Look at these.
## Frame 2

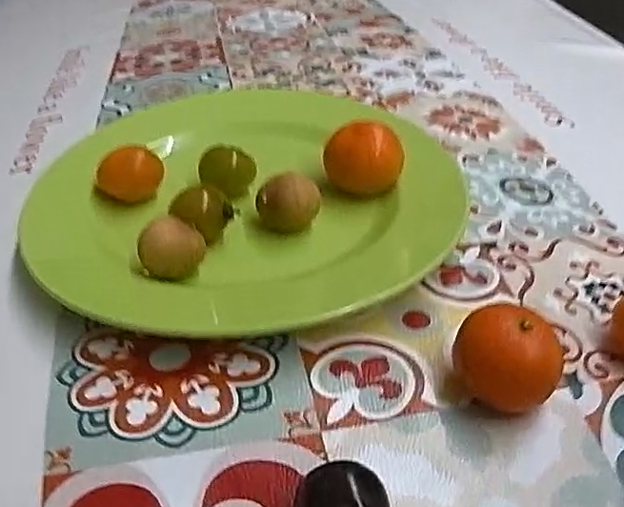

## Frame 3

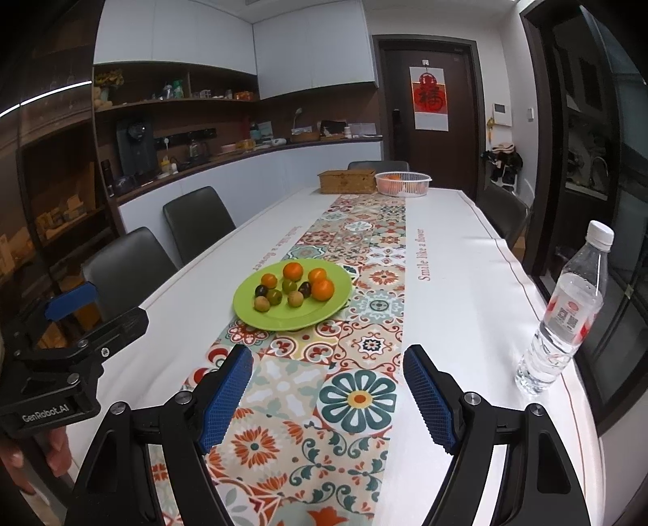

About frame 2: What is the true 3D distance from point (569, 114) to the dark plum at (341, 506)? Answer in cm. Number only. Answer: 38.5
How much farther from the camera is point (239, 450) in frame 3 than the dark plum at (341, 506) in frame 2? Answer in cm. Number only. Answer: 7.0
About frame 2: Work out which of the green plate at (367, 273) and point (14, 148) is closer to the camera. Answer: green plate at (367, 273)
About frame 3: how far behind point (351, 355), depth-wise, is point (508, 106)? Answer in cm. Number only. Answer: 105.1
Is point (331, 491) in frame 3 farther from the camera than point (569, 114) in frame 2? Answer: No.
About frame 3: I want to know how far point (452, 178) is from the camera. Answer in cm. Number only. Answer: 210.8
